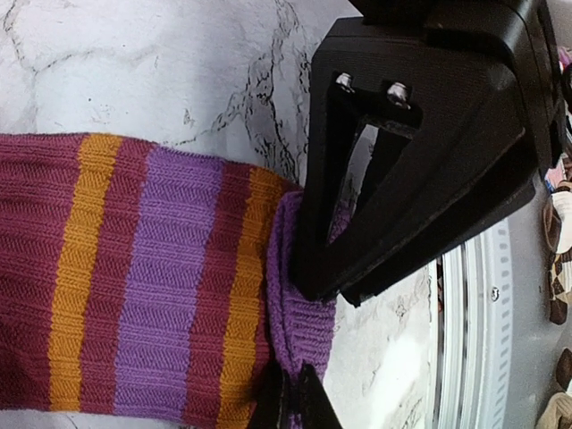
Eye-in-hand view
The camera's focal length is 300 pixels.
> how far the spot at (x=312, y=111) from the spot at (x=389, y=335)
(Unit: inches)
About 3.9 inches, straight-line.
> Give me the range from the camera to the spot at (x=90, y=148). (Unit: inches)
Around 2.9 inches.
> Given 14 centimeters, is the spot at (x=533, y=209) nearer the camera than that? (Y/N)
N
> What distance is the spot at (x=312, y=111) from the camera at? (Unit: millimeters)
It's roughly 90 millimeters from the lens.
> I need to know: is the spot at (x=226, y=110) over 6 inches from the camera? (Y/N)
N
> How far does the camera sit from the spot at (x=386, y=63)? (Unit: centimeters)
Depth: 6.4 centimeters.
